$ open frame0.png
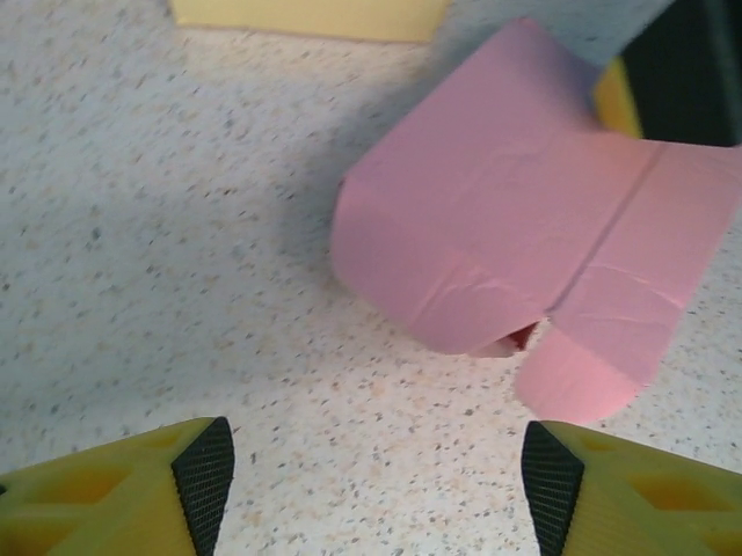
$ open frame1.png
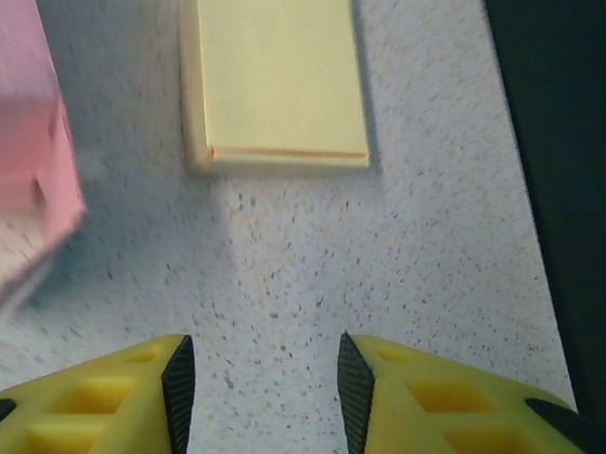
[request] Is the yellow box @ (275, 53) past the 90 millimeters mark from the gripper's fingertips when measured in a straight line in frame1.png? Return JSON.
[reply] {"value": true}
